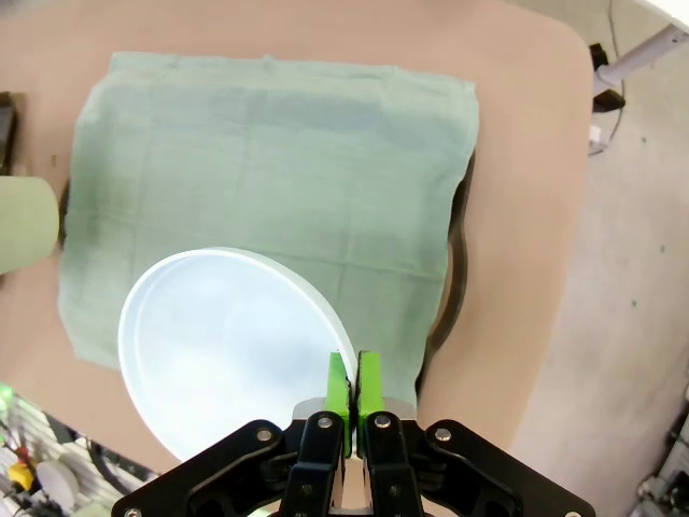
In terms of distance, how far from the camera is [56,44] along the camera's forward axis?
35.6cm

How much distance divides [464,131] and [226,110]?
0.21 meters

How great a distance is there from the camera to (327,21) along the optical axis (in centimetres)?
32.6

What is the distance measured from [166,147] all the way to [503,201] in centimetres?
32.5

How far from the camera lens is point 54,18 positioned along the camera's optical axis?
35.2 cm

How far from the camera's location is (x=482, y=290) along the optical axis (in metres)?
0.34

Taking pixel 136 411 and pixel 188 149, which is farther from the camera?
pixel 136 411

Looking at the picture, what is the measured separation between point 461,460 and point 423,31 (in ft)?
1.17

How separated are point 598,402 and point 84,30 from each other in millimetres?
1770

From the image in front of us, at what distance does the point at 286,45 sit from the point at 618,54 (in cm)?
138.2

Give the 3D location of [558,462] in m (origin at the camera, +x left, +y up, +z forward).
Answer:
(-0.840, -0.782, 1.278)

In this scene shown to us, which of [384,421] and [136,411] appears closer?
[384,421]

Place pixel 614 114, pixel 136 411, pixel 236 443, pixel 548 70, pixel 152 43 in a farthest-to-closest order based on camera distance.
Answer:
1. pixel 614 114
2. pixel 136 411
3. pixel 152 43
4. pixel 548 70
5. pixel 236 443

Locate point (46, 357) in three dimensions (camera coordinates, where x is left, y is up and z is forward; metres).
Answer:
(0.408, -0.120, 0.407)

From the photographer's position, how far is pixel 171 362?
15.7 centimetres

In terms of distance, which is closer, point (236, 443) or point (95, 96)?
point (236, 443)

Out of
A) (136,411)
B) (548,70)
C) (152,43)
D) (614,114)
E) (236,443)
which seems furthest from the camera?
(614,114)

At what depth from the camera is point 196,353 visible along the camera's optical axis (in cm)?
16.0

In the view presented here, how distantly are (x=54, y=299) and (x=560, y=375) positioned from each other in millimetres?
1455

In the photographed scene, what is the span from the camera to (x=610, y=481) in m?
1.26

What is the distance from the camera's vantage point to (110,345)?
36.2 cm

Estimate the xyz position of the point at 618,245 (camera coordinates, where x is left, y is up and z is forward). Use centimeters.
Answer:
(-95.3, 8.1, 115.5)

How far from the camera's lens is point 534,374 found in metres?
0.34
